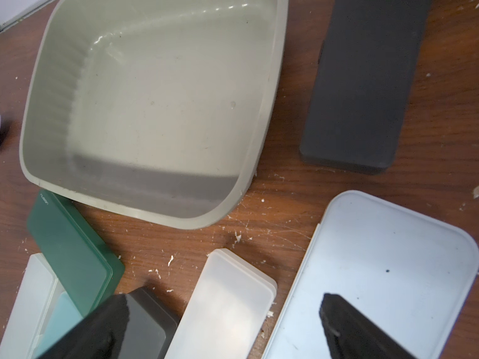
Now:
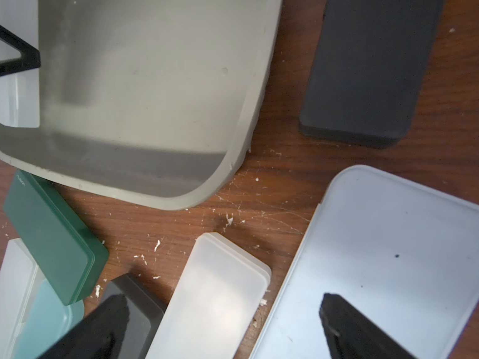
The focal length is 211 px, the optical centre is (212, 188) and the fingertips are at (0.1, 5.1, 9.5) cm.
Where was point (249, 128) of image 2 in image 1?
[258, 155]
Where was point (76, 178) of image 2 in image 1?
[98, 198]
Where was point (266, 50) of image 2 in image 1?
[272, 86]
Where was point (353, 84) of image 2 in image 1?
[345, 120]
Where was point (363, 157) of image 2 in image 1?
[357, 181]
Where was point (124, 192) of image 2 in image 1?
[145, 213]
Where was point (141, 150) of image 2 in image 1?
[156, 173]
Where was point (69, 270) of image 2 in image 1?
[88, 283]
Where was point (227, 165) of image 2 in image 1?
[239, 189]
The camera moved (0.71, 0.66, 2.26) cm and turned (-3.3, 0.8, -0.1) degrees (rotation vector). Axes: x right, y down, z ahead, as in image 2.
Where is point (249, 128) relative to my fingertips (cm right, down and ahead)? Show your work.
In image 1: (258, 155)
Lens distortion: small, but non-square pixels can throw off triangulation
Estimated depth ≈ 13.2 cm
Right of the camera ≈ 2.3 cm
Down from the camera ≈ -3.5 cm
Offset = (right, down, depth) - fingertips = (2.3, -3.5, 13.2) - (0.1, 5.1, 9.5) = (2.2, -8.6, 3.7) cm
Between the fingers? no
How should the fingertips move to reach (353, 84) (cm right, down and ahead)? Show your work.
In image 1: (345, 120)
Lens distortion: small
Without the rotation = (345, 120) rotated by (3.3, -0.8, 0.1) degrees = (344, 107)
Shift in y = 107 - 84 = 23 px
Pixels from centre = 107 - 188 = -81 px
Depth = (focal length × move down - pixels from centre × move ahead) / shift = (211 × 0.66 - (-81) × 2.26) / 23 = (139.26 - (-183.06)) / 23 = 322.32 / 23 = 14.0 cm
Right of the camera ≈ 9.3 cm
Down from the camera ≈ -6.4 cm
Offset = (right, down, depth) - fingertips = (9.3, -6.4, 14.0) - (0.1, 5.1, 9.5) = (9.2, -11.5, 4.5) cm
Between the fingers? no
